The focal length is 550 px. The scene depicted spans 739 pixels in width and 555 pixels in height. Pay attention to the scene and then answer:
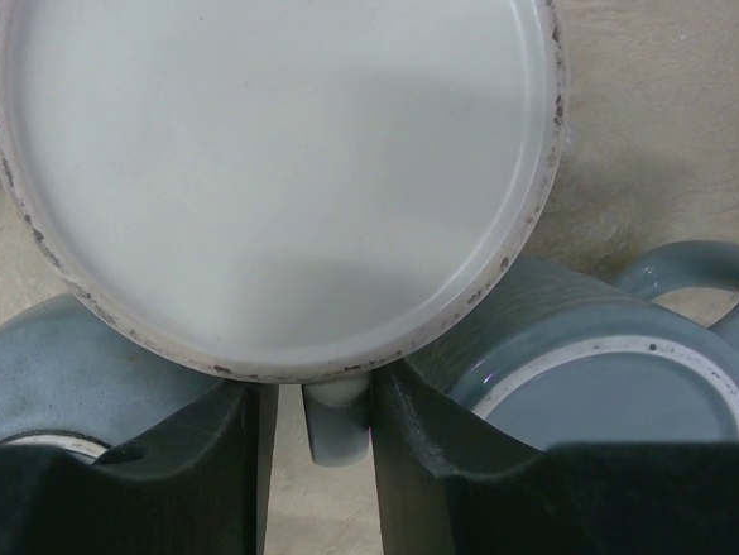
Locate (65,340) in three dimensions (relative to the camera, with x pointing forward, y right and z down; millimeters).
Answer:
(138, -80, 17)

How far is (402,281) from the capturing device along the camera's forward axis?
10.3 centimetres

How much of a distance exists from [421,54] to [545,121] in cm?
2.5

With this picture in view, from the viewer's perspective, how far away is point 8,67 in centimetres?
8.7

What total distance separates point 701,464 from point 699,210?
0.742 ft

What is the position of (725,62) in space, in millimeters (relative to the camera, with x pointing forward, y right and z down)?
(213, 131, -79)

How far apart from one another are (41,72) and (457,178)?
0.239ft

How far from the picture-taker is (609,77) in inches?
8.24

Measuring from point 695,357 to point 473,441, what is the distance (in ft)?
0.314

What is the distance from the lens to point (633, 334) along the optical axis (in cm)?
14.2

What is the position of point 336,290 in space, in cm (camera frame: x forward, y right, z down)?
(10.2, -0.6, 0.2)

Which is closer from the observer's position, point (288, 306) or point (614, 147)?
point (288, 306)

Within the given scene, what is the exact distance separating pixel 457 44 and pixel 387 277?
0.137ft

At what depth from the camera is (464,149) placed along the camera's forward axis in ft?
0.323

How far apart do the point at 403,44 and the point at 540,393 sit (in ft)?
0.310

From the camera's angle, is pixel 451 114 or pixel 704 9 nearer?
pixel 451 114

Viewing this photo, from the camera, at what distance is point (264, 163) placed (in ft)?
0.312

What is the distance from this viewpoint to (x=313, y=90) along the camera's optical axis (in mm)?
93

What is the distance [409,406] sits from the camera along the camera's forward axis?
9.6cm

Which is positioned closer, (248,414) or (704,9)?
(248,414)

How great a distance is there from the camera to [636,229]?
22.8cm
